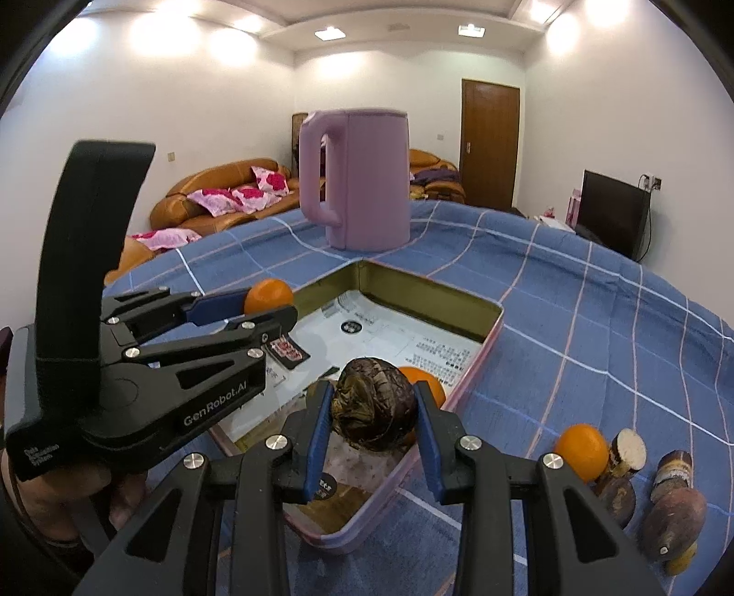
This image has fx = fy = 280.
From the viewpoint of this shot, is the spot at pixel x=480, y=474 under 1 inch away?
No

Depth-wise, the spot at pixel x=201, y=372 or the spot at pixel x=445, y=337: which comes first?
The spot at pixel x=201, y=372

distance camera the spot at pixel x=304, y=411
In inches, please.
3.7 inches

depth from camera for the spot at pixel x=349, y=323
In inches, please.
10.1 inches

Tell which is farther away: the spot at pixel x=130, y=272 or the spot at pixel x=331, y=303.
The spot at pixel x=130, y=272

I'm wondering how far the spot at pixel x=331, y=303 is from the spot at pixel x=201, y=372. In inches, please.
7.1 inches

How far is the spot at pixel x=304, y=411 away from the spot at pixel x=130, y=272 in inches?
16.8 inches

